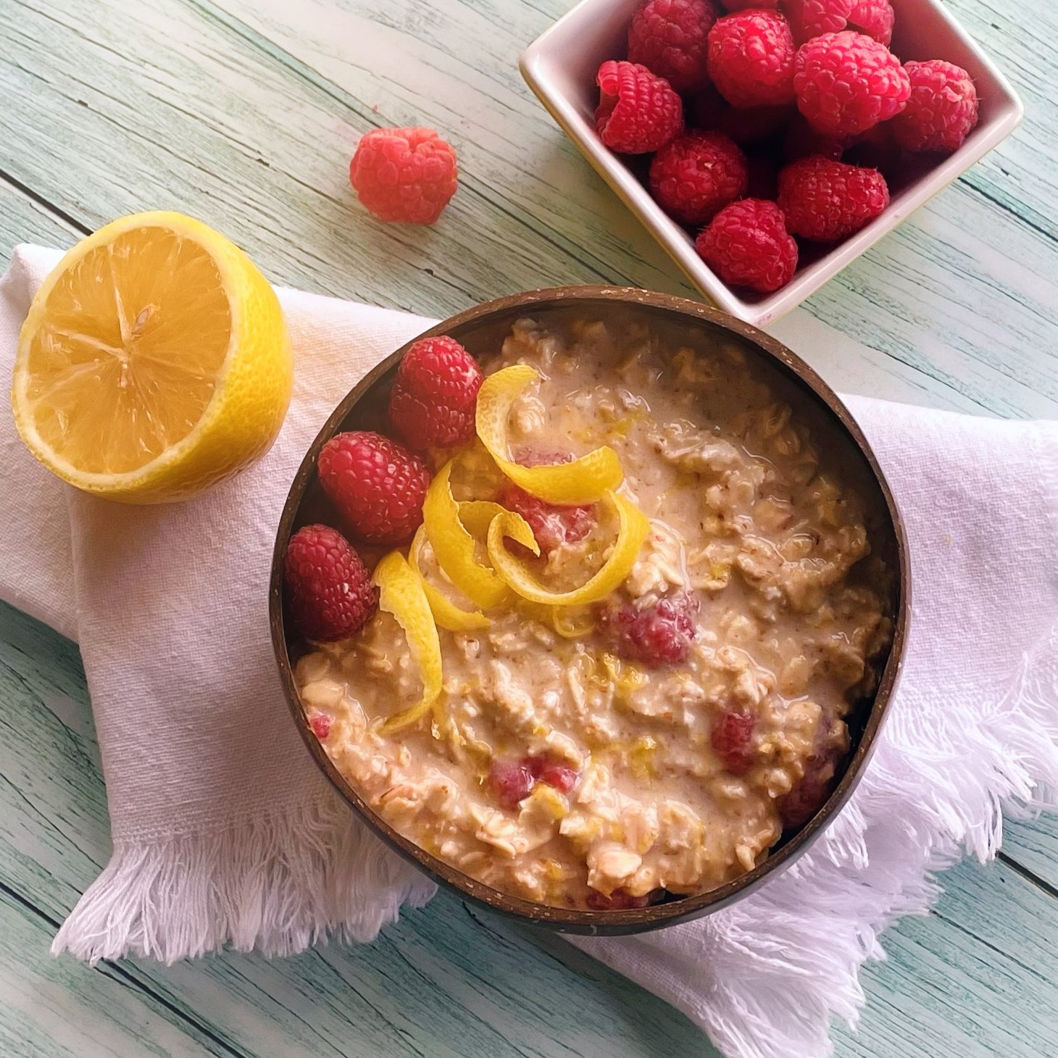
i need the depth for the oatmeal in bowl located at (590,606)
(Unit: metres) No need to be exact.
0.35
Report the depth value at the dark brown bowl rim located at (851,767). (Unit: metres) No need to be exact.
0.33
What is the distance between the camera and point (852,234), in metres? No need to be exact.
0.39
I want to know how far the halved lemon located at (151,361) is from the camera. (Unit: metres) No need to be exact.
0.36
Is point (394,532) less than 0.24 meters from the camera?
No
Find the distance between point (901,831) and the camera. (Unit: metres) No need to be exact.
0.38
